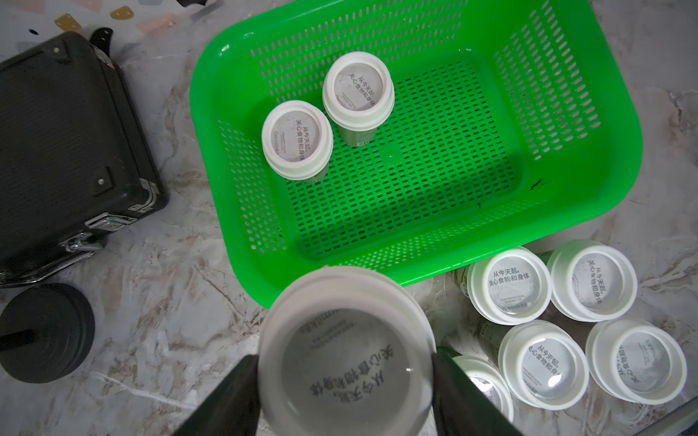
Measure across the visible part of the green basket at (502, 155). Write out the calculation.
Physical size ≈ 36.6 cm
Opposite edges: (210, 179), (619, 74)
Size in pixels = √((619 - 210)² + (179 - 74)²) = 422 px
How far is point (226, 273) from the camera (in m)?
0.308
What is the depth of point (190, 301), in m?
0.307
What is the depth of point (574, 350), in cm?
21.2
